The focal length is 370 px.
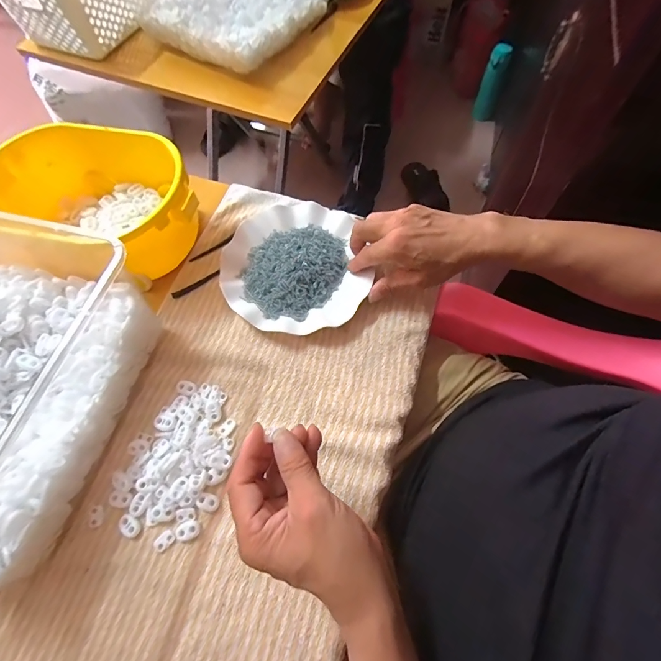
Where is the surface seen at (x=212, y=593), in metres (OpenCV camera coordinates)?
(-0.103, 0.230, 0.320)

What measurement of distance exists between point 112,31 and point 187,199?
1.805 ft

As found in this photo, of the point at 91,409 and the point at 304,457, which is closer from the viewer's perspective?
the point at 304,457

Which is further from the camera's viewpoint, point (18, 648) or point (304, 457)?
point (18, 648)

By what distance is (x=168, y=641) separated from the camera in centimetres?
31.2

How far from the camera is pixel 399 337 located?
1.363 ft

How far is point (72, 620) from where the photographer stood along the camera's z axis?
0.324m

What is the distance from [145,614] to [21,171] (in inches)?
20.21

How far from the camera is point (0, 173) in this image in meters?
0.436

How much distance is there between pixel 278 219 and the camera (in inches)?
18.84

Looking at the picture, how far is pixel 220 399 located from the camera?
1.291 ft

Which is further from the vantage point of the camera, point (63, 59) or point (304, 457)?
point (63, 59)

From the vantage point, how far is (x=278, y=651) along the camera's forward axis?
29.9 centimetres

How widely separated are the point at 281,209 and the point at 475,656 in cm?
46.9

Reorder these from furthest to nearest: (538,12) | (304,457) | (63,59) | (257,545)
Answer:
(538,12) > (63,59) > (304,457) > (257,545)

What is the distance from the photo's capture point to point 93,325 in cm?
36.3

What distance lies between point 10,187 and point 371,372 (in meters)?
0.492

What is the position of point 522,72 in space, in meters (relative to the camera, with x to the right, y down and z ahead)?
(0.602, -0.806, 1.149)

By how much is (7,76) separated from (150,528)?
6.329 feet

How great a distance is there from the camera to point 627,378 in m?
0.405

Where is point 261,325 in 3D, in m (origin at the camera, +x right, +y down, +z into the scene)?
(-0.078, -0.005, 0.413)

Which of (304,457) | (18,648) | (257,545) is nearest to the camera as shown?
(257,545)

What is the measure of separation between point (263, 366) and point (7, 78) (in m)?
1.866
